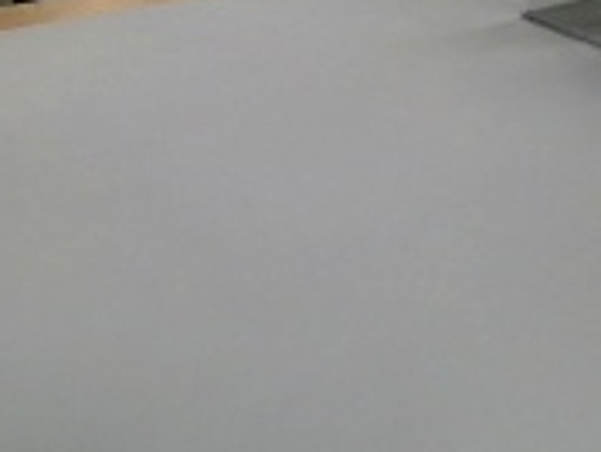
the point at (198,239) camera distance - 10.4 inches
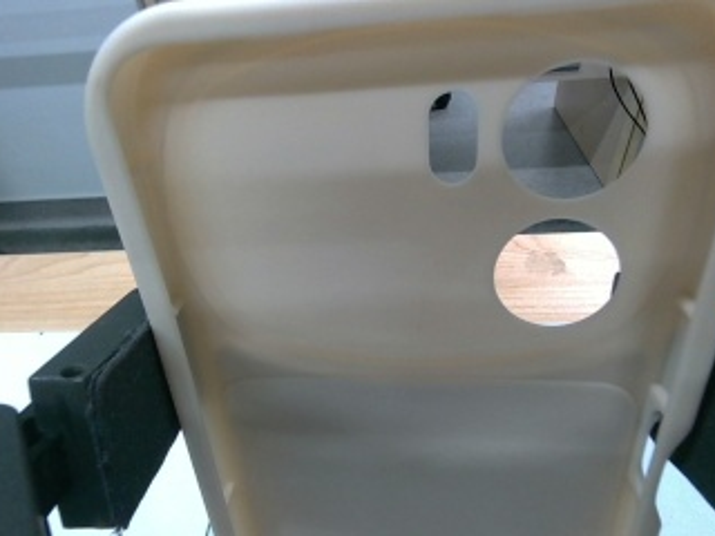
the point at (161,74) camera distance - 2.4 inches
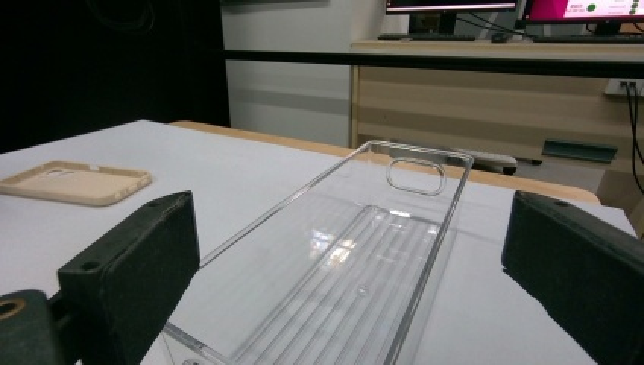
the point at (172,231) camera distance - 3.1 inches
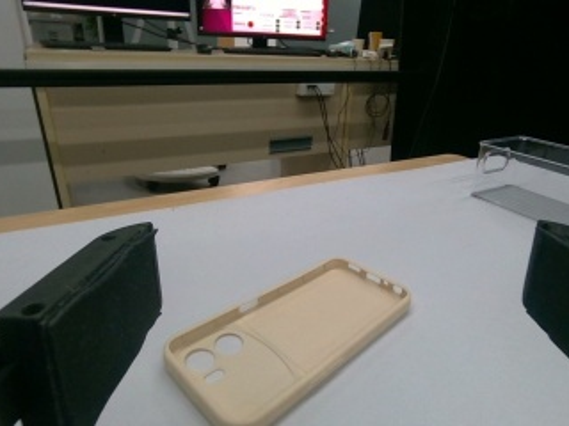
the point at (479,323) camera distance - 10.7 inches
